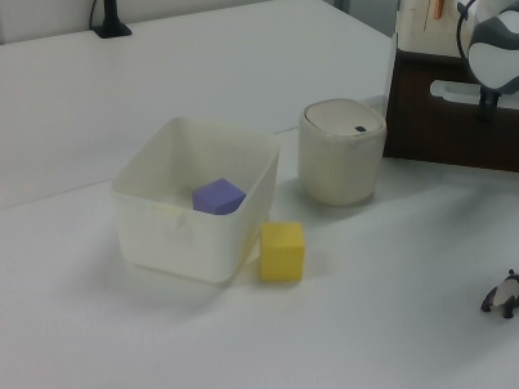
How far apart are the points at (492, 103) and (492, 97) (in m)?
0.010
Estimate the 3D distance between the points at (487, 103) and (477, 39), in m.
0.229
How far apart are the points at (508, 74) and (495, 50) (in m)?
0.033
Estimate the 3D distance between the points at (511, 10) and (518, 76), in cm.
9.3
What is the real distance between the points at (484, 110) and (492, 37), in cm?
28.8
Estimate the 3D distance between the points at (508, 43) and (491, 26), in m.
0.041
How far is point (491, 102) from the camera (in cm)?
120.5
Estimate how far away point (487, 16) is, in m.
1.097
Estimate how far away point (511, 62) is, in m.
0.961
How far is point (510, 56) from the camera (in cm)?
95.8
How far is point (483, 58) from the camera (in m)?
0.991
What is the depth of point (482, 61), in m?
0.995
